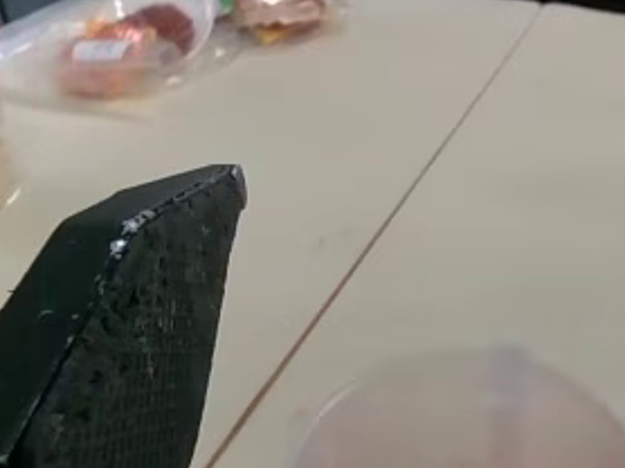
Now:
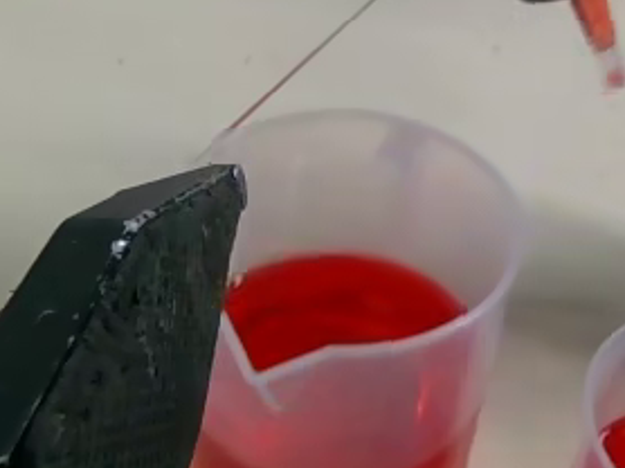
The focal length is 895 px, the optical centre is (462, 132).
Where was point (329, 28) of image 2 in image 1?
[395, 194]
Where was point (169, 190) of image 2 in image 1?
on the gripper
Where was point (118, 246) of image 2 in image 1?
on the gripper
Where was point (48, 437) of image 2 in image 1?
on the gripper
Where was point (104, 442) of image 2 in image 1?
on the gripper
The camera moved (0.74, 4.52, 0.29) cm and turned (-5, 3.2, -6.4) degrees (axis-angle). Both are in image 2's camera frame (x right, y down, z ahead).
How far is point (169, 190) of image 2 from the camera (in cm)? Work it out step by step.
In image 1: it moves with the camera, so can't triangulate
Estimated depth ≈ 8.7 cm
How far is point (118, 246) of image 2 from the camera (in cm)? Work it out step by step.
In image 1: it moves with the camera, so can't triangulate
Estimated depth ≈ 7.2 cm
